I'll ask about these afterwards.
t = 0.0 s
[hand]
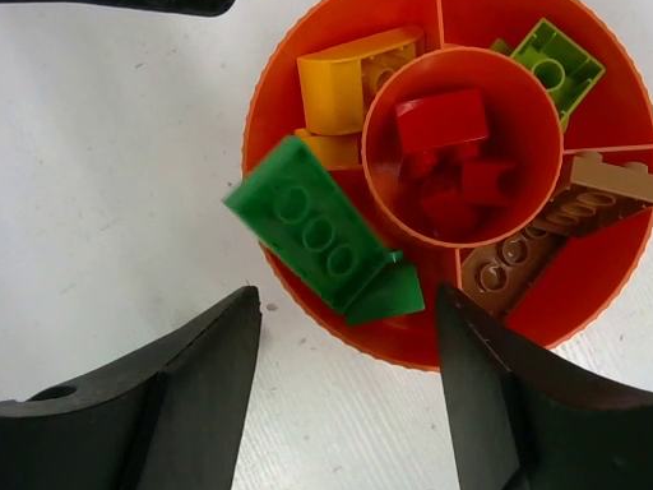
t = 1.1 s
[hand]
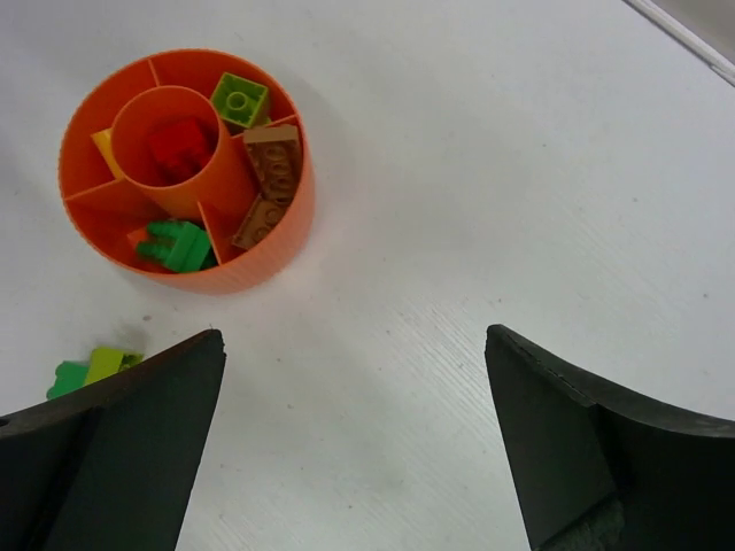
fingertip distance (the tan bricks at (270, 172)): 18.4 centimetres
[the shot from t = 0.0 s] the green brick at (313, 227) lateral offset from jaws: 1.2 centimetres to the left
